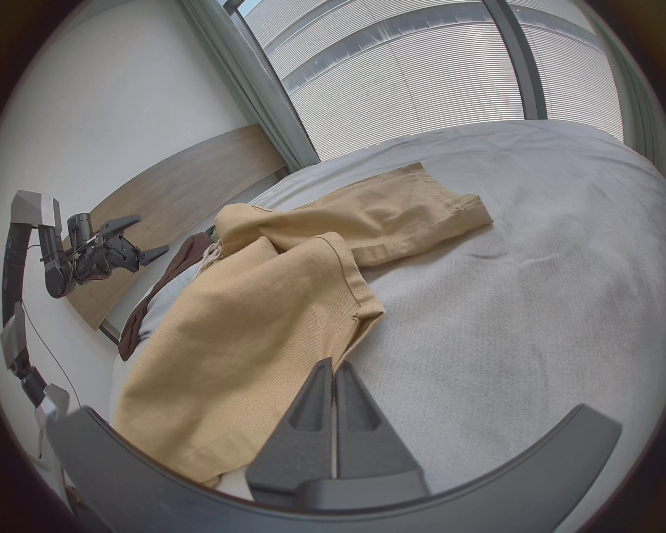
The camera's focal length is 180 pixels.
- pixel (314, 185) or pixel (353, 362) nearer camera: pixel (353, 362)
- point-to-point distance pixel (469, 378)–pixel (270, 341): 11 centimeters
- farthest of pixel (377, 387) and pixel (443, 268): pixel (443, 268)
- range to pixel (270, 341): 10 centimeters
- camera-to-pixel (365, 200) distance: 19 centimeters
